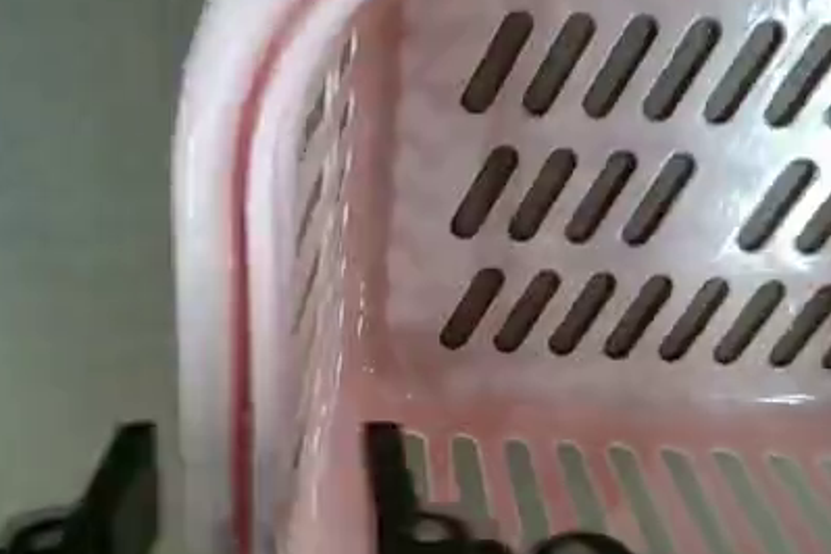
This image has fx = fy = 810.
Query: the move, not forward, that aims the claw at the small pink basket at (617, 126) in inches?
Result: For a straight-on approach to the small pink basket at (617, 126), shift the end effector 4.0 inches right and 2.3 inches up.
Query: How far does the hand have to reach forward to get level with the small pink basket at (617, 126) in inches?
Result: The small pink basket at (617, 126) lies ahead of the gripper tips, along the gripper axis, by 3.8 inches.
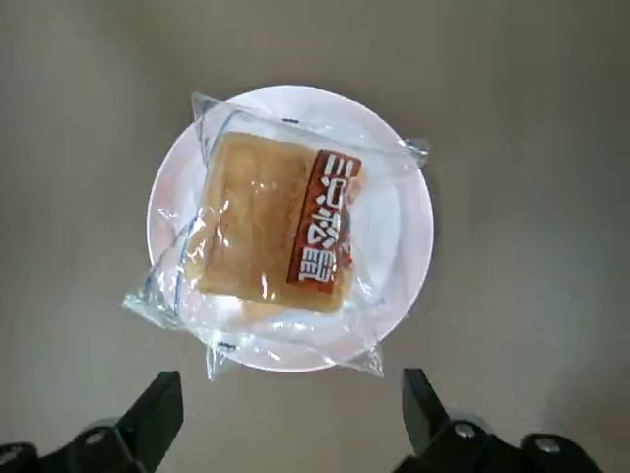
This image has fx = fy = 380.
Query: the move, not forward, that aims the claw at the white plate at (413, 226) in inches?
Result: For a straight-on approach to the white plate, shift the end effector 2.8 inches right and 2.0 inches up.
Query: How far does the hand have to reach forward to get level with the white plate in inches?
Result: The white plate lies ahead of the gripper tips, along the gripper axis, by 4.0 inches.
